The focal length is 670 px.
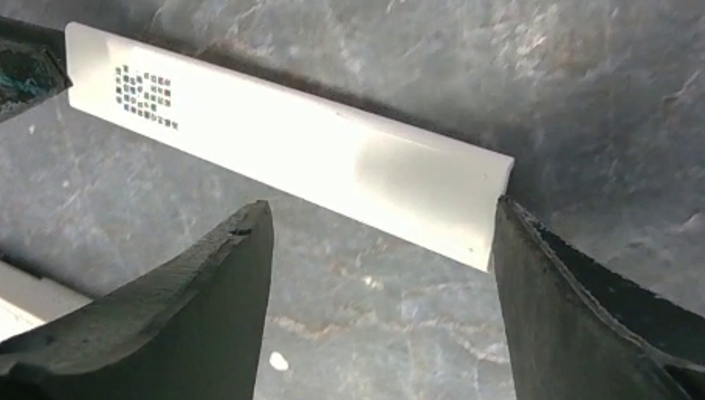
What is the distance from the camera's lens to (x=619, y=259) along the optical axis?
14.3cm

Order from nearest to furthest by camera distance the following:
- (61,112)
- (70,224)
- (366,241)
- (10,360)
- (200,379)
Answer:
(10,360), (200,379), (366,241), (61,112), (70,224)

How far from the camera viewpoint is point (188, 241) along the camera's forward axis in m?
0.231

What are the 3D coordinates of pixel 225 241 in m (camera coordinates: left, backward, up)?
(0.022, -0.118, -0.007)

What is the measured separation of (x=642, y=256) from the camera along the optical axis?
0.140 m

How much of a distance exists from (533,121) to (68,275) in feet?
0.718

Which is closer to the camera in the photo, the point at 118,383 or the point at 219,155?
the point at 118,383

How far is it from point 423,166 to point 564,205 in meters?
0.033

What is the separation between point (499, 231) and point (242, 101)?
8.1 cm

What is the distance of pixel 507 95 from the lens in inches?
5.68

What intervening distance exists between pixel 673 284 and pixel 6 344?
12.1cm

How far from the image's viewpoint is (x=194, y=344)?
91 millimetres

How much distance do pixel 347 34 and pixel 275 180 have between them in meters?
0.045

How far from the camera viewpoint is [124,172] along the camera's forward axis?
0.239 m

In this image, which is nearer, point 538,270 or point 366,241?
point 538,270

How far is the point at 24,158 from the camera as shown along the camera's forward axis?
279 millimetres

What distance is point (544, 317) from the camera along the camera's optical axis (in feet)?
0.328

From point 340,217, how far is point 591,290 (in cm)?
10.1

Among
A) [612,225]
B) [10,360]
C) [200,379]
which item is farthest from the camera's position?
[612,225]

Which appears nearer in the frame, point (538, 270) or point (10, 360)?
point (10, 360)

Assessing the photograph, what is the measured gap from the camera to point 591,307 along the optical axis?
0.086 metres

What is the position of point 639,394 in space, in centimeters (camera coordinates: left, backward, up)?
(-2.7, -6.4, -1.8)

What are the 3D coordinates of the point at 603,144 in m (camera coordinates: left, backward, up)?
(-0.052, -0.136, 0.011)
